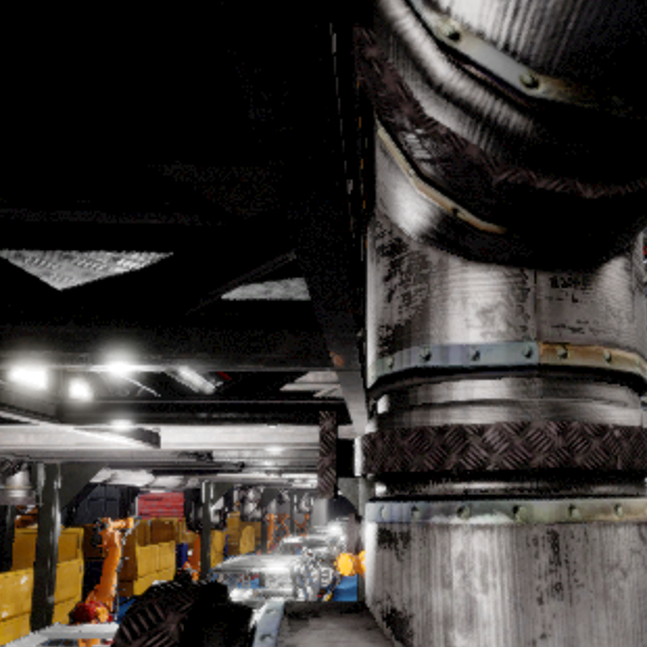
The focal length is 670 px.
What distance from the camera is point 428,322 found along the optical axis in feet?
3.31

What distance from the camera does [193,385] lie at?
4661 millimetres

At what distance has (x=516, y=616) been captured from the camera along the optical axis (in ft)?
2.75

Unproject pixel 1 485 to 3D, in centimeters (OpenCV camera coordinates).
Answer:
(-378, 201, 861)

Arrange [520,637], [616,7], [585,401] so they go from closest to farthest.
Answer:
[616,7], [520,637], [585,401]

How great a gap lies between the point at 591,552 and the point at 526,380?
259 mm

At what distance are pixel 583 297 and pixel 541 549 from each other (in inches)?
14.8

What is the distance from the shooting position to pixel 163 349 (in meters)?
2.68

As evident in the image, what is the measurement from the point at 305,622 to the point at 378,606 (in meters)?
0.11

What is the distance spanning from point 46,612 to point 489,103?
9213mm

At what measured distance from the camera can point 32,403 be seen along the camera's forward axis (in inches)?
174

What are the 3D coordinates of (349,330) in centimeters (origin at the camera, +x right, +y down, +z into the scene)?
(9, 3, 202)

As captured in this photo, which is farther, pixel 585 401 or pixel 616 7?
pixel 585 401

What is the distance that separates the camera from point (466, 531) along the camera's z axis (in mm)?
892

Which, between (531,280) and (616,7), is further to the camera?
(531,280)

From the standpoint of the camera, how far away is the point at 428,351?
100cm

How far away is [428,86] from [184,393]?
4.18 meters

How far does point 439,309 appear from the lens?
1.00m

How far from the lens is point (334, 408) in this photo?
15.0ft

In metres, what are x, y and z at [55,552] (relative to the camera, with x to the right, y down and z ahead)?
(-3.23, 2.87, 8.64)

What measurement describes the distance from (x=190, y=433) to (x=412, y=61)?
6.20 meters

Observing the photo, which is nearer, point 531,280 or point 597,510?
point 597,510

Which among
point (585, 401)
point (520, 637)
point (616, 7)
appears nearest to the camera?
point (616, 7)
